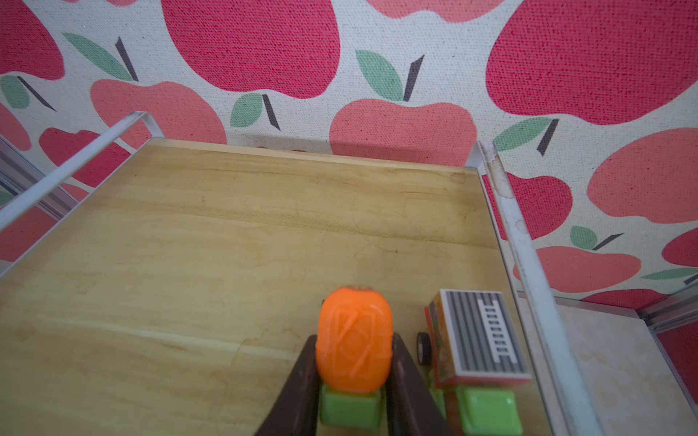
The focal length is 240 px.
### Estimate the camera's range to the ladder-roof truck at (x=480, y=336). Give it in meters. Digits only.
0.088

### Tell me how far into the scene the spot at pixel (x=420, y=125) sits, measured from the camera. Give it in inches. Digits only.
11.8

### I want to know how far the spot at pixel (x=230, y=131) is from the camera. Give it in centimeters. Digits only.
34.3

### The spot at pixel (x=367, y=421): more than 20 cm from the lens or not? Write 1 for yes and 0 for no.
0

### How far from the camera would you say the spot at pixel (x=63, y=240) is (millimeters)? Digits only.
154

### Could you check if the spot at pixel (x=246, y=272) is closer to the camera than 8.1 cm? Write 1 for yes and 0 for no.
0

